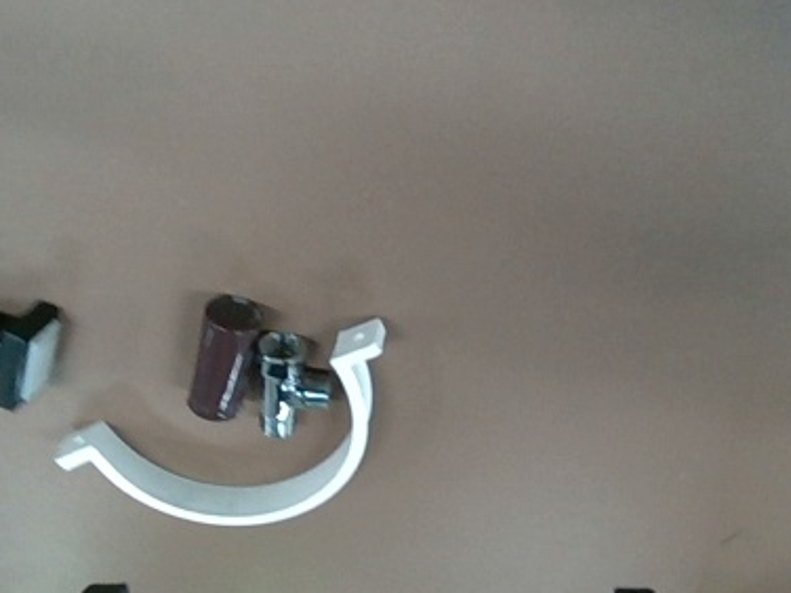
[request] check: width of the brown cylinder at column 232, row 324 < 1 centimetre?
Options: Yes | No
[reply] No
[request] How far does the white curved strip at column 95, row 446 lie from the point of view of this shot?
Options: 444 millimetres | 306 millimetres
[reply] 444 millimetres
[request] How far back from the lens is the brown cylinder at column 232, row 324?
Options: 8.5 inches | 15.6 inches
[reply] 15.6 inches
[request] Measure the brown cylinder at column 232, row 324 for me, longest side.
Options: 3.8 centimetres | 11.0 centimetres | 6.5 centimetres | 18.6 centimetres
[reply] 6.5 centimetres
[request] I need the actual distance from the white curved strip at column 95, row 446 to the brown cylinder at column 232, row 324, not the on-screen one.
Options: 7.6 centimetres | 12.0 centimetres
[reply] 12.0 centimetres
